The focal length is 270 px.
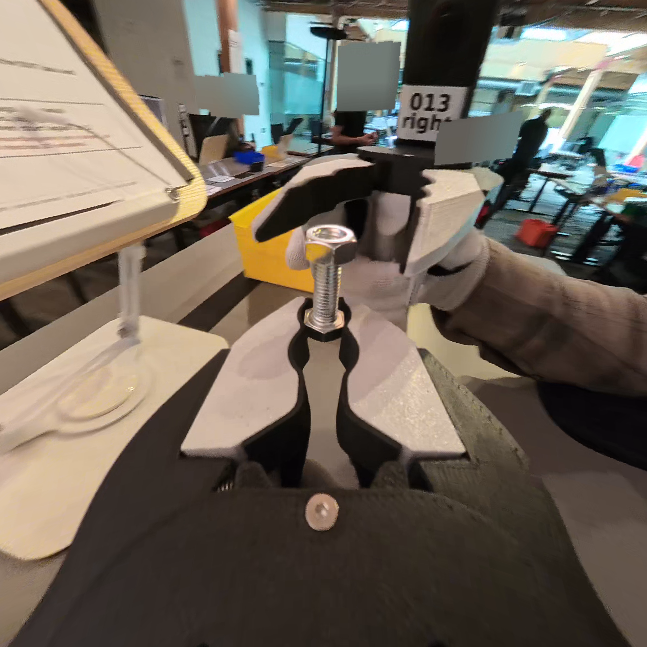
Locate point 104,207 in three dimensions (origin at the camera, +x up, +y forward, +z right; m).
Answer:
(0.076, 0.178, -0.144)

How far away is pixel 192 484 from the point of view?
5.7cm

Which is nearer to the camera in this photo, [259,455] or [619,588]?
[259,455]

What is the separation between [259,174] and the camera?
2772 millimetres

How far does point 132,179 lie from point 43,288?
2.876m

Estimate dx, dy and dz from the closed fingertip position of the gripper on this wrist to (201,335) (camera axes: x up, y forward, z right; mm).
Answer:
(-25, 203, -156)

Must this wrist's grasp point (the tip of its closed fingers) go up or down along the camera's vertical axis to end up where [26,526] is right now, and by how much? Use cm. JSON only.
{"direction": "down", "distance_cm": 15.1}

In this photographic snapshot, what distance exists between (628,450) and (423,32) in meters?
0.390

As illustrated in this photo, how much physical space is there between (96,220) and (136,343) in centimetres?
19.0

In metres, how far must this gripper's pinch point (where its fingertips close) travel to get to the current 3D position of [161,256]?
3.144

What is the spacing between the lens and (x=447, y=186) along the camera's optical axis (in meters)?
0.114

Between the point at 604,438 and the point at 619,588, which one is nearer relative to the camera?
the point at 619,588

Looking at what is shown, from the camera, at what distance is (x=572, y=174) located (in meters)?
3.825

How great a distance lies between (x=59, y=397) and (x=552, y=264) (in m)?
0.874

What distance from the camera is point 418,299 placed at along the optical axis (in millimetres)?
229

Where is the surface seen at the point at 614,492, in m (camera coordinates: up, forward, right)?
(-0.153, 0.246, 0.263)

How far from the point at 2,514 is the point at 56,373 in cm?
13.3

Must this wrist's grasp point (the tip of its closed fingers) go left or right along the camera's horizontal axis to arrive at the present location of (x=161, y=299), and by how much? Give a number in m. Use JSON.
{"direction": "left", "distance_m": 0.239}

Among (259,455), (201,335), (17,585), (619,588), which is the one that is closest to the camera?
(259,455)

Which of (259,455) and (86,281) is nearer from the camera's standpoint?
(259,455)

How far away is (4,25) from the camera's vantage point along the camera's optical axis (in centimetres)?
19.1

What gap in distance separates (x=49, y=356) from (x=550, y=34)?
815.9 cm

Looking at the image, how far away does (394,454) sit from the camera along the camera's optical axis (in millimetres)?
63

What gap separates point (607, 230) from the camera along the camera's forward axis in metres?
3.065

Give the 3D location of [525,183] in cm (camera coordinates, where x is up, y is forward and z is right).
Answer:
(196.3, 379.6, 282.5)

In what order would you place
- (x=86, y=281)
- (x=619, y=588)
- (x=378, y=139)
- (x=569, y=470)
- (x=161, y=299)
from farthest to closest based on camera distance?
(x=378, y=139)
(x=86, y=281)
(x=161, y=299)
(x=569, y=470)
(x=619, y=588)

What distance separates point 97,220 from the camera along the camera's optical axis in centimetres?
17.2
